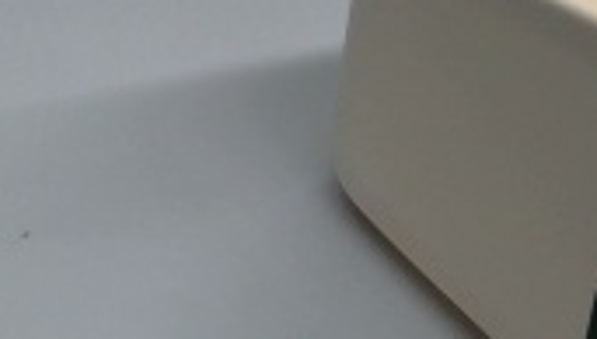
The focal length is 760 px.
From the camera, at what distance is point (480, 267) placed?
0.624 feet

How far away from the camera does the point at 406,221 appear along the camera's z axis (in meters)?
0.209

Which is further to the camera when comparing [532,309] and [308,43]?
[308,43]

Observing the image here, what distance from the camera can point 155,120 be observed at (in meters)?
0.266

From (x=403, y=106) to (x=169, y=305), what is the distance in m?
0.077

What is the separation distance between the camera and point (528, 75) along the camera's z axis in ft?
0.532

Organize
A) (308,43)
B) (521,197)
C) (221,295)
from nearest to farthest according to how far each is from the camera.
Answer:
1. (521,197)
2. (221,295)
3. (308,43)

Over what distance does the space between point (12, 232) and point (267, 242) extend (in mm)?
74

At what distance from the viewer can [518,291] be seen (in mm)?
181

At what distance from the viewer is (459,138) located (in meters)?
0.184

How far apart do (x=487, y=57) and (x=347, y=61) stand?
5.1cm

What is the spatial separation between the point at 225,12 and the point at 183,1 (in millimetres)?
21

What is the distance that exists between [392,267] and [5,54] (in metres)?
0.176

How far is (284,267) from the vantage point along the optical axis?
8.38 inches

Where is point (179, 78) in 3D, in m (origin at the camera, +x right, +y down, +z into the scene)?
(-0.046, -0.034, 0.290)

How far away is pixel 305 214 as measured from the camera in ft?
0.765

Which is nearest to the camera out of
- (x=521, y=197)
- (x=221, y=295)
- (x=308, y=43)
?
(x=521, y=197)

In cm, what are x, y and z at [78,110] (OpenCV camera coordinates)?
(-7.8, -2.1, 26.5)

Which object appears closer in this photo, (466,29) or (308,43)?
(466,29)

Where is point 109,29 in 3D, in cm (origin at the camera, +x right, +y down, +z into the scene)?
(-7.9, -5.9, 31.8)

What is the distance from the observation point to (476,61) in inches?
6.82

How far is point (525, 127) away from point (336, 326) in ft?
0.221
